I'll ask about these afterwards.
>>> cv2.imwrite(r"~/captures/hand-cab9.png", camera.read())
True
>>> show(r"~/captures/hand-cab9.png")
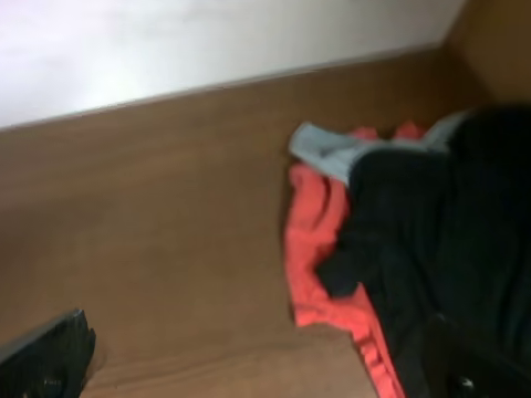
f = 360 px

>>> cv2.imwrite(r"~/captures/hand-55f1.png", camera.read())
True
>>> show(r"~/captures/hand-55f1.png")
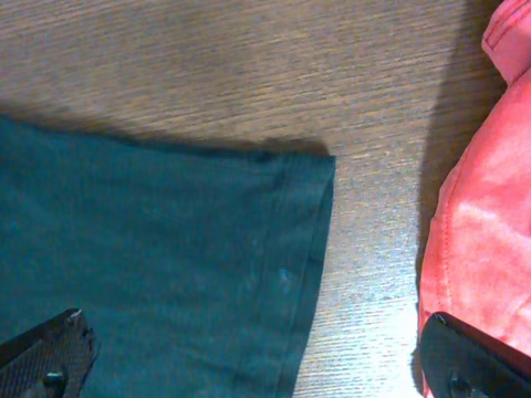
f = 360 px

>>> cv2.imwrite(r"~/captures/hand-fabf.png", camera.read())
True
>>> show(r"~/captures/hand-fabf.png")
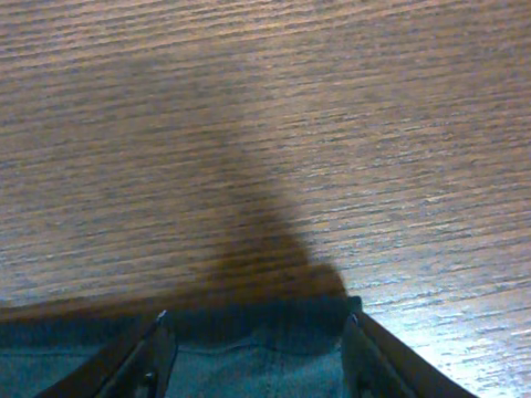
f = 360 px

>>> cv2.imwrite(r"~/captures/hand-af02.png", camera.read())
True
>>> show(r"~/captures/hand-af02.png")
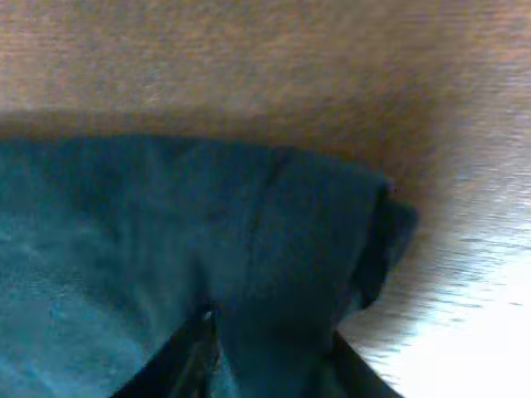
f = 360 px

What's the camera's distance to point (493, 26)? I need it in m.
About 0.07 m.
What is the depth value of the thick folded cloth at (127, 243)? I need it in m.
About 0.10 m.
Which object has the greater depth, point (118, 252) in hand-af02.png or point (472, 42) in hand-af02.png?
Point (118, 252) in hand-af02.png.
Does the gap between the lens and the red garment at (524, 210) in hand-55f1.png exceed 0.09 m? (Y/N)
Y.
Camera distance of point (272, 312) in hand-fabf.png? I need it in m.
About 0.11 m.
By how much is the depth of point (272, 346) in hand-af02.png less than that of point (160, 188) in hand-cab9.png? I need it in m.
0.42 m.
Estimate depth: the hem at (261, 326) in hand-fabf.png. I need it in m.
About 0.11 m.
